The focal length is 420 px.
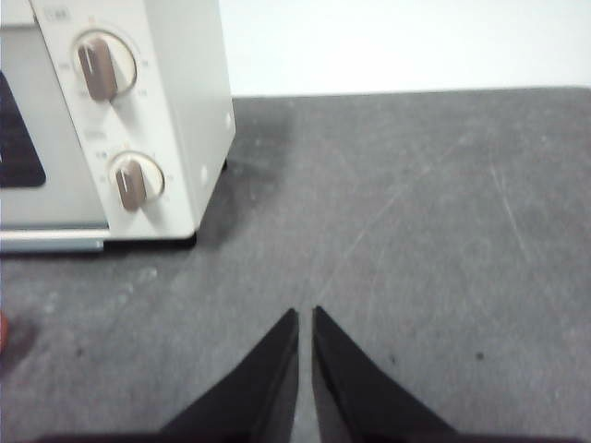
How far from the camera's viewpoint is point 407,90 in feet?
2.271

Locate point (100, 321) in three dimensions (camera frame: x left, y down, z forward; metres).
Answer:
(0.137, 0.069, 0.284)

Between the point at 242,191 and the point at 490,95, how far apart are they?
18.48 inches

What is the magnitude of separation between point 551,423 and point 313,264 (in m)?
0.179

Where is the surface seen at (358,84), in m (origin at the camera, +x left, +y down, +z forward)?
(-0.092, -0.224, 0.687)

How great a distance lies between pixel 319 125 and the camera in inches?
22.77

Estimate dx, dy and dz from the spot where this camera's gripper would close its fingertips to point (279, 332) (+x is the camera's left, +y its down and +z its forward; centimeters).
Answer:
(0.7, -0.2, -2.1)

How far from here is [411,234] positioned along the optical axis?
1.179ft

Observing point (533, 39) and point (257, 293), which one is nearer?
point (257, 293)

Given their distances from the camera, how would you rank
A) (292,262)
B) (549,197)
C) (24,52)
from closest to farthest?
(24,52) → (292,262) → (549,197)

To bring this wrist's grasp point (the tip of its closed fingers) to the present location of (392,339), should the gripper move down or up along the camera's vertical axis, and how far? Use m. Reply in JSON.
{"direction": "down", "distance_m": 0.046}

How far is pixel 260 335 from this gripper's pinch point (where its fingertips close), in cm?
15.6

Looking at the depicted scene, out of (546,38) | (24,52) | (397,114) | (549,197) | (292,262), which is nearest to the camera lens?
(24,52)

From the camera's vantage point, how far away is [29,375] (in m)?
0.249

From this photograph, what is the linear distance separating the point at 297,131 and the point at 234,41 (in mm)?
203

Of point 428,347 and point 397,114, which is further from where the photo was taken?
point 397,114

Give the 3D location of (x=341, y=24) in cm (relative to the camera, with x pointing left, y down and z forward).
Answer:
(-5.8, -29.7, 63.4)

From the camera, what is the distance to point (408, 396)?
0.248 feet

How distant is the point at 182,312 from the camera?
0.289m

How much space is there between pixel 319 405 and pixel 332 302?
18.9cm

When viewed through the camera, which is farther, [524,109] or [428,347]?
[524,109]

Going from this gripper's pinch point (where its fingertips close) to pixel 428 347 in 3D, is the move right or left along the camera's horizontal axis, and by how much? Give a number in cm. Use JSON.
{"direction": "right", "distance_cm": 7.7}

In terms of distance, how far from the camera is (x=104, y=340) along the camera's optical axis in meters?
0.271

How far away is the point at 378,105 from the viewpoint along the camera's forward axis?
644 mm

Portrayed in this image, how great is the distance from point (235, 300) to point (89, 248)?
126mm

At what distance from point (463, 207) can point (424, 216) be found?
4.3 centimetres

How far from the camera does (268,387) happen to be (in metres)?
0.079
